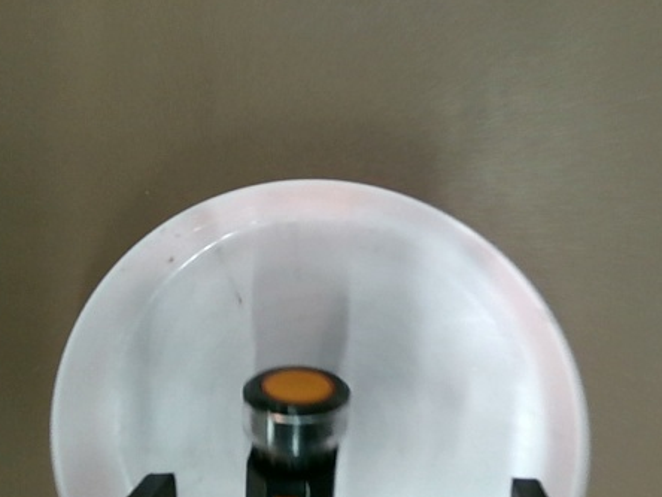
Q1. Which object has the greater depth, the orange switch located at x=295, y=478 or the surface at x=233, y=123?
[A] the surface at x=233, y=123
[B] the orange switch located at x=295, y=478
A1. A

Q2. From the camera, how far is the surface at x=462, y=123?
[A] 303 millimetres
[B] 199 millimetres
A2. B

Q3. At what distance from the camera does the surface at x=543, y=149 appear?
[A] 283 millimetres
[B] 406 millimetres
[C] 197 millimetres
[D] 137 millimetres
A3. C

Q4. Please tell me the depth of the surface at x=32, y=345 as seen from the camera.
[A] 223 millimetres
[B] 106 millimetres
A4. A

